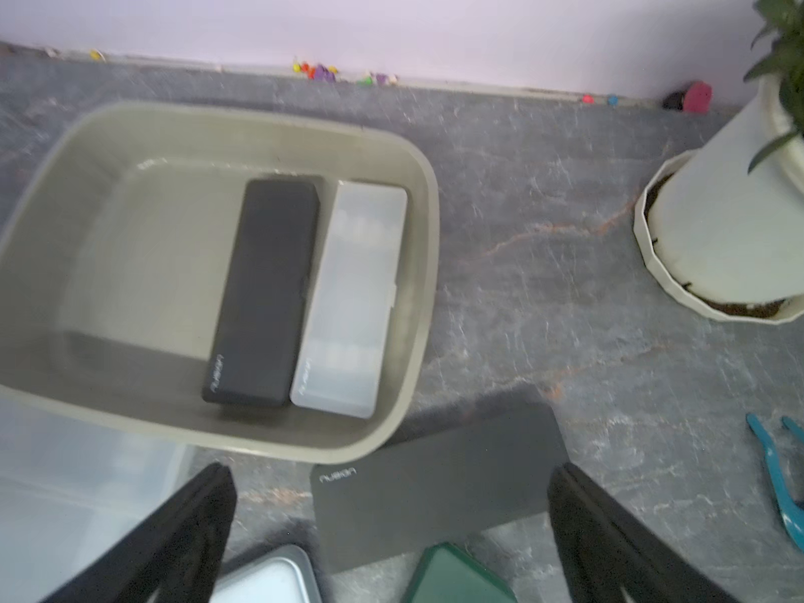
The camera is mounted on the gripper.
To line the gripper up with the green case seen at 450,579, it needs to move 0.044 meters right.
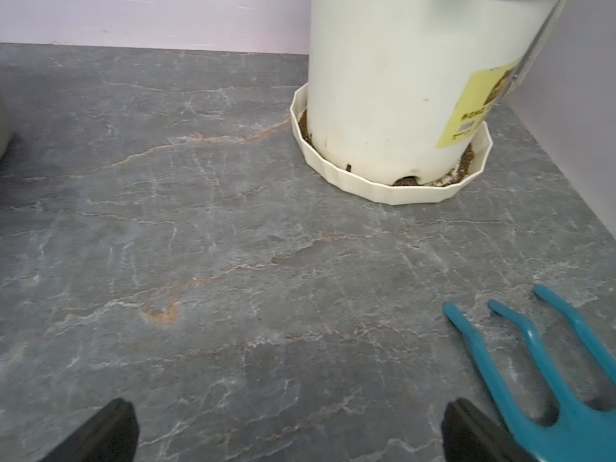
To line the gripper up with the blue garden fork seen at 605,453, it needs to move 0.139 meters right.
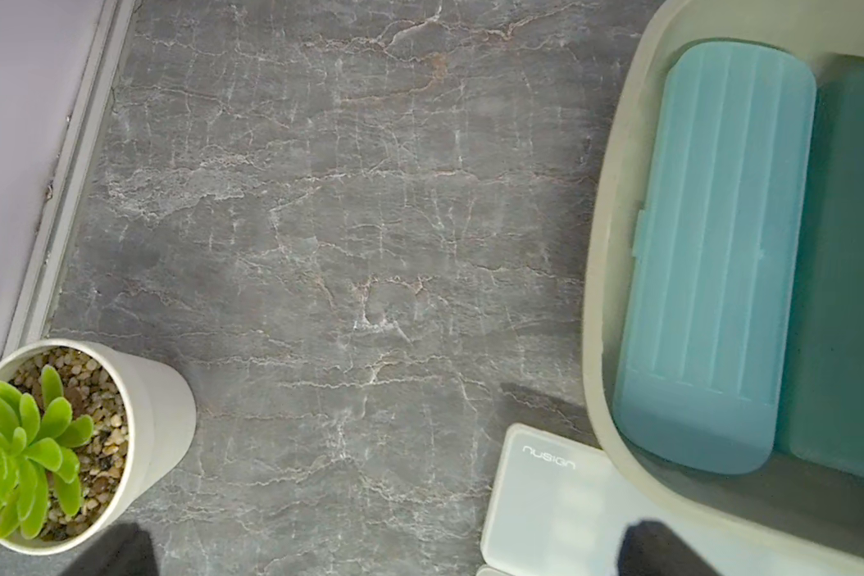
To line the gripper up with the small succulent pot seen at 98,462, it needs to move 0.133 meters left.
